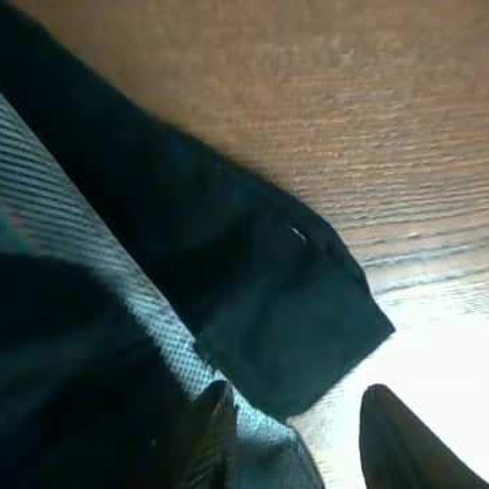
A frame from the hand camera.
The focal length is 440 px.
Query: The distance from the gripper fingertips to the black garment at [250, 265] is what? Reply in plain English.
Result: Right now, the black garment at [250, 265] is 3.3 inches from the gripper tips.
